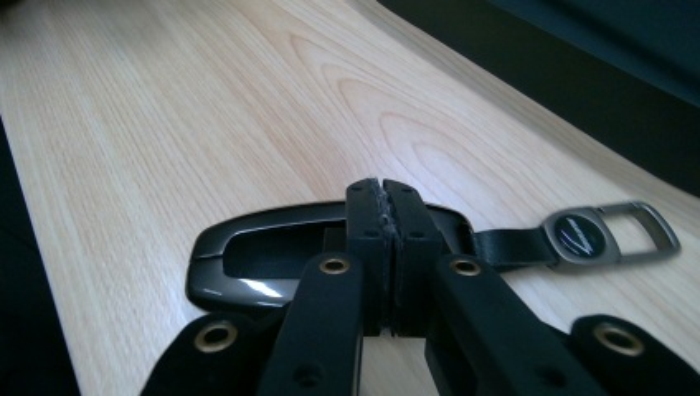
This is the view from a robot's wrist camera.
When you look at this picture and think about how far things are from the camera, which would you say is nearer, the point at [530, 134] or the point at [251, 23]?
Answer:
The point at [530, 134].
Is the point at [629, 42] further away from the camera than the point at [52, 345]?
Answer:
Yes.
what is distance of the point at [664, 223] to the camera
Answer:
122 millimeters.
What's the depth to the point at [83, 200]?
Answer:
140 millimeters.
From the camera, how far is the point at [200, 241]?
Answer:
98 millimeters.
